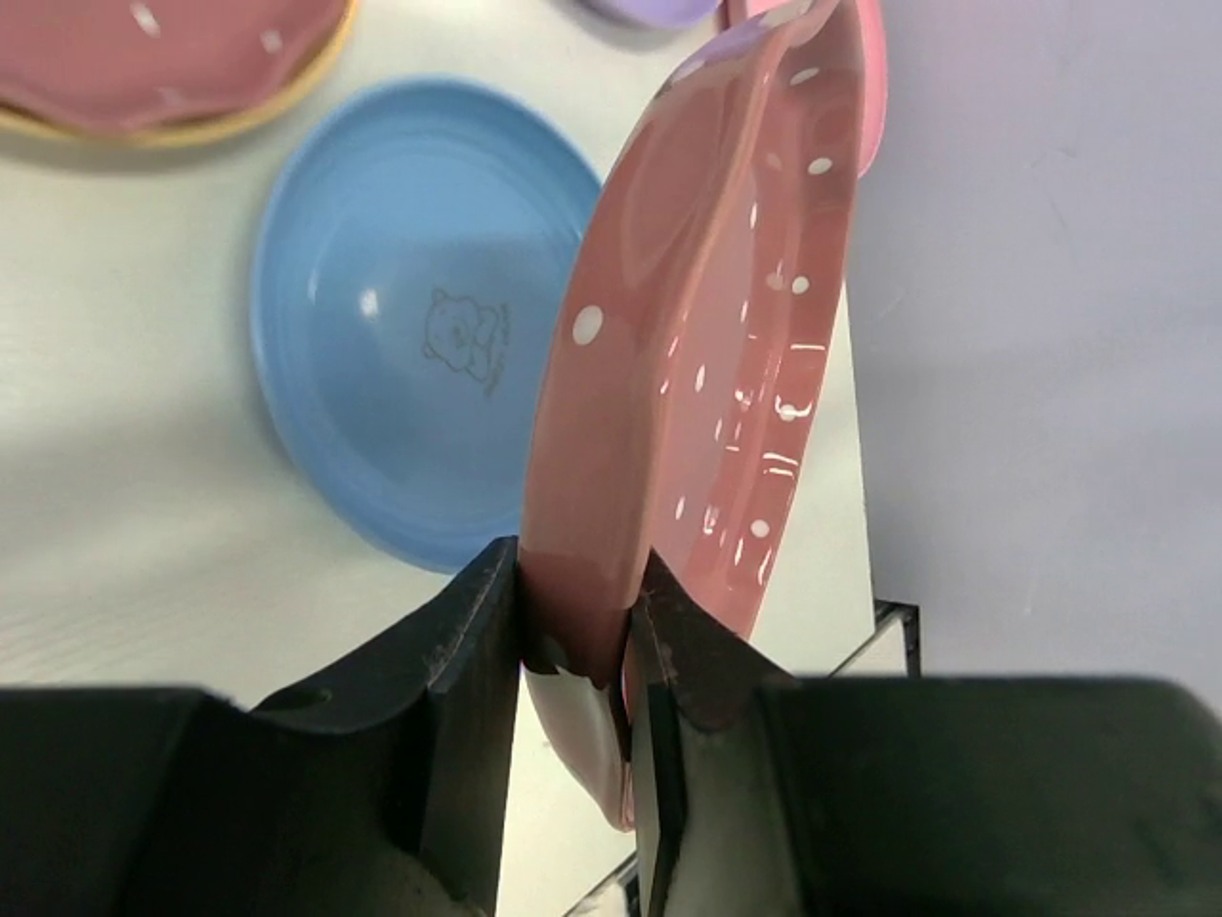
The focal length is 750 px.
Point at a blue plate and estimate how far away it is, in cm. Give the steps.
Position in the image: (426, 220)
Endpoints: (353, 526), (460, 82)
Size in the image = sqrt((460 - 353)^2 + (526 - 82)^2) = 457 px
Physical size ≈ 17.8 cm
Depth = focal length * physical size / size in the image = 750 * 17.8 / 457 = 29.2 cm
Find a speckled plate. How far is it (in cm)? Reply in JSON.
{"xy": [111, 67], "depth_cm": 20.9}
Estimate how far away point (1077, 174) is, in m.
0.527
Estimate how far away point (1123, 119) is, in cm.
50.3
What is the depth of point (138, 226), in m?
0.232
